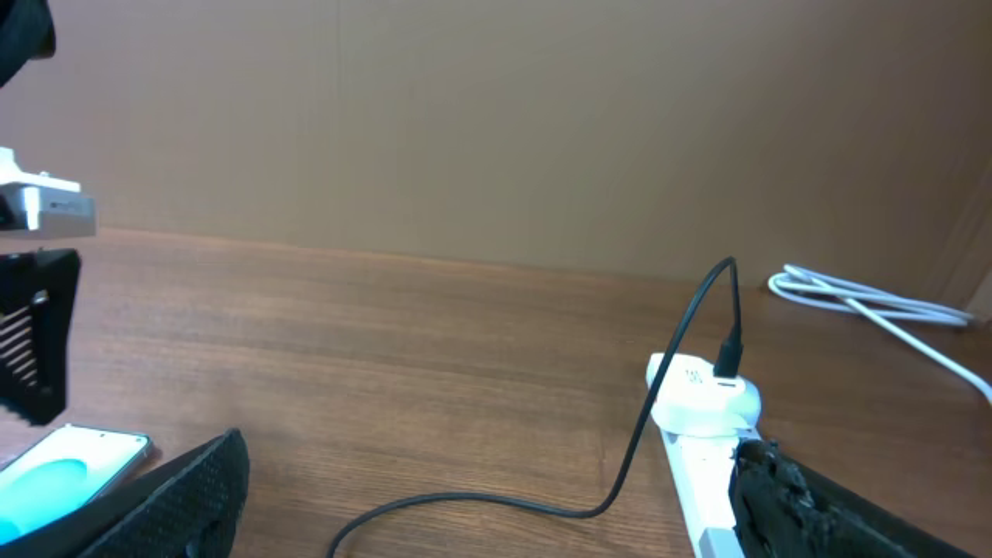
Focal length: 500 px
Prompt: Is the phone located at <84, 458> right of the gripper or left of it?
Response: To line up with the phone located at <84, 458>, the gripper must shift left.

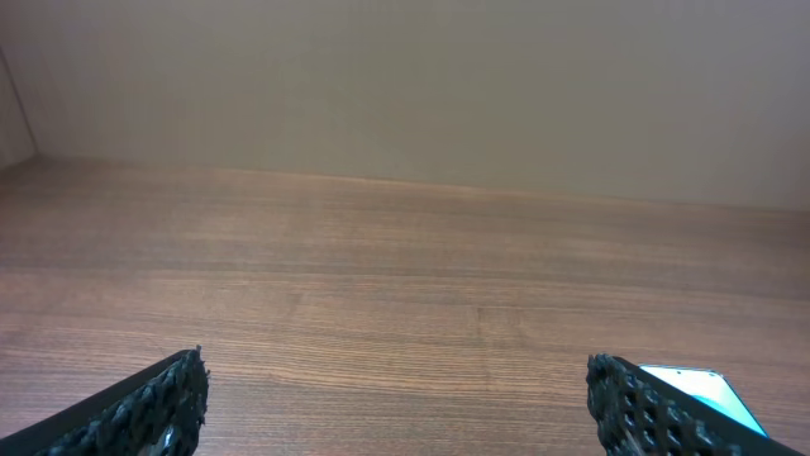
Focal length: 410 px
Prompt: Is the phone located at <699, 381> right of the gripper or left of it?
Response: To line up with the phone located at <699, 381>, the gripper must shift right.

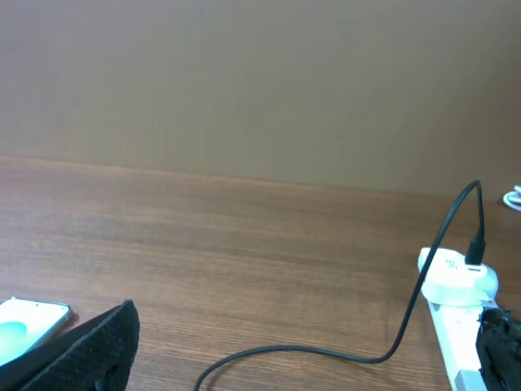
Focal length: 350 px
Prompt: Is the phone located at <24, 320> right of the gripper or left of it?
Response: To line up with the phone located at <24, 320>, the gripper must shift left.

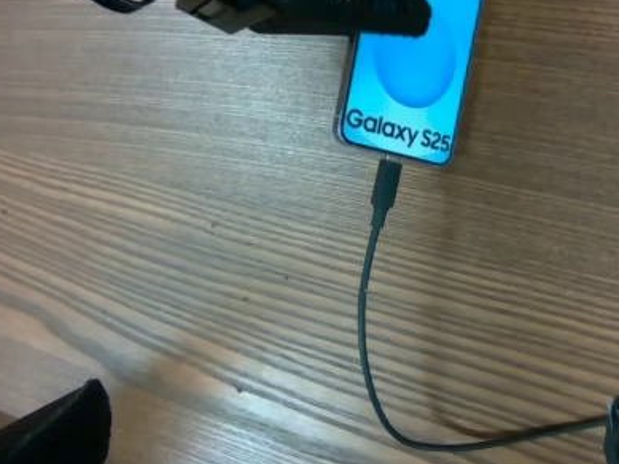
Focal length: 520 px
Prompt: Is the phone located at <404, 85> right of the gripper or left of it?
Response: To line up with the phone located at <404, 85>, the gripper must shift right.

